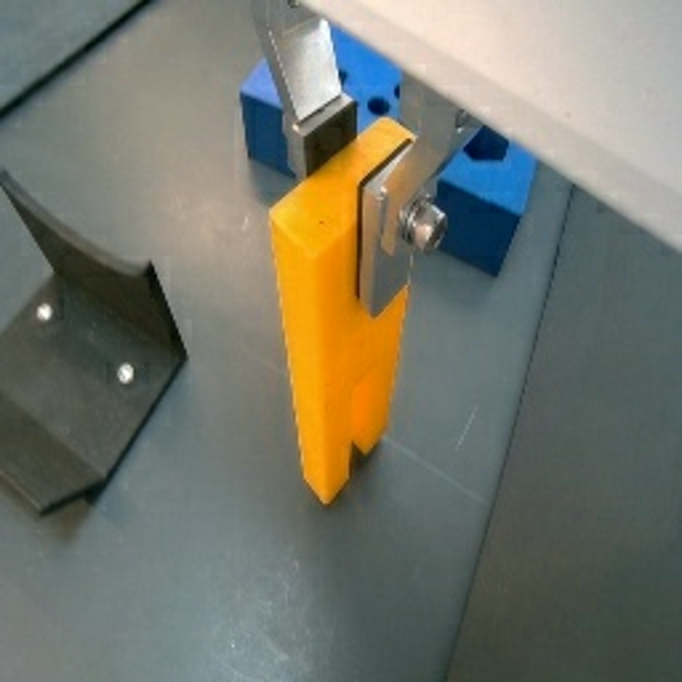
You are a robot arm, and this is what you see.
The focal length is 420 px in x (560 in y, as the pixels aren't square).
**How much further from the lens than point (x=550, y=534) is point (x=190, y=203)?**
14.0 centimeters

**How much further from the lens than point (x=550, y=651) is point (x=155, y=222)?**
15.8 centimeters

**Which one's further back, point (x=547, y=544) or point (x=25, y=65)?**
Point (x=25, y=65)

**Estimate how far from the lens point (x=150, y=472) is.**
25.4 centimeters

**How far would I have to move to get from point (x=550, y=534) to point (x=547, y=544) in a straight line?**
0.5 centimeters

